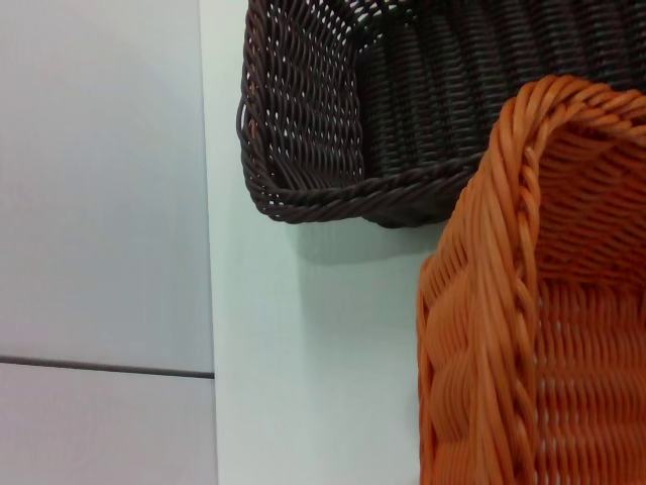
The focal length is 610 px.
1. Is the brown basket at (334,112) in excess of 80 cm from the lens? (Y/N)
N
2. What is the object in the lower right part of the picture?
An orange woven basket
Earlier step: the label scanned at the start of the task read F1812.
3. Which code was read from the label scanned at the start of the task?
F1812
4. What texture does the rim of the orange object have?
The rim has a twisted, rope-like braided texture.
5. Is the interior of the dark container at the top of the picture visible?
Yes, it is visible.
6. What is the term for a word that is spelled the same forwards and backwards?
A palindrome
